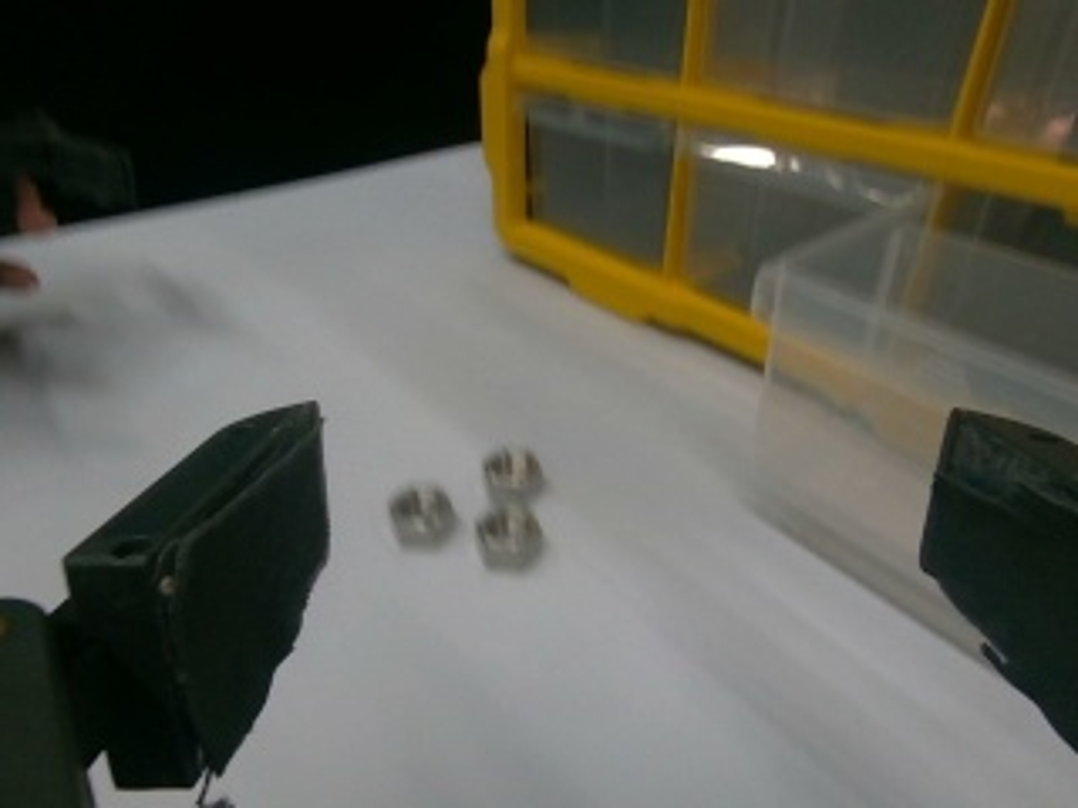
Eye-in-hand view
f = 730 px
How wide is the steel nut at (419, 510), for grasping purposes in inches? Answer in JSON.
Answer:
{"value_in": 0.8}
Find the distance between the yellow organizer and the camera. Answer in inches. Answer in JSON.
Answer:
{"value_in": 10.0}
